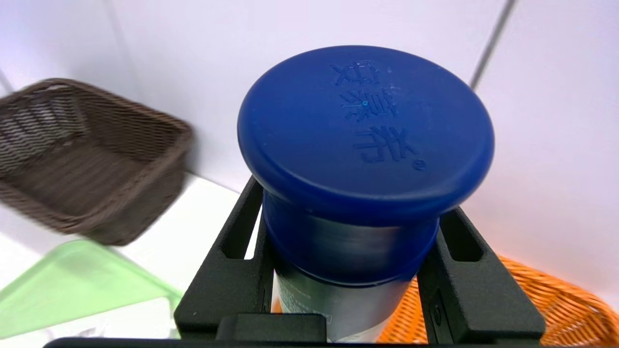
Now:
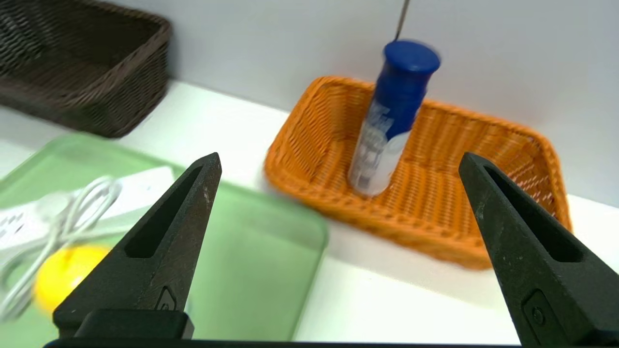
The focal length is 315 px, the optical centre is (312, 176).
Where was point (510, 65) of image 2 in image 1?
[565, 227]
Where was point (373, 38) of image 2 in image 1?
hidden
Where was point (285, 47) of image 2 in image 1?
hidden
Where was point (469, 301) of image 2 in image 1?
out of view
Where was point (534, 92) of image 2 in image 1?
[595, 258]
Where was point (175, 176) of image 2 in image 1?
[172, 302]
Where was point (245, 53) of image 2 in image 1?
hidden
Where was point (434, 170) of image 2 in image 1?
hidden
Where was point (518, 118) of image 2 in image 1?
[573, 279]
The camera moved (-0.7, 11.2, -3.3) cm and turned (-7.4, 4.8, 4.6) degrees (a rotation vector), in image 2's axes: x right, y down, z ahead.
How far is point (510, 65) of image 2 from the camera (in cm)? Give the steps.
Match in image 1: (565, 227)
Lens distortion: small
Corrected for the turn = (565, 227) rotated by (7.4, -4.8, -4.6) degrees = (524, 166)
Shift in y = 166 - 65 = 101 px
Pixels from centre = 166 - 176 = -10 px
Depth = (focal length * move down - pixels from centre * move ahead) / shift = (315 * 11.2 - (-10) * (-3.3)) / 101 = (3528 - 33) / 101 = 3495 / 101 = 34.6 cm
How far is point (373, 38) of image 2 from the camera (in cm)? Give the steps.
Match in image 1: hidden, so can't triangulate
Estimated depth ~ 37.0 cm
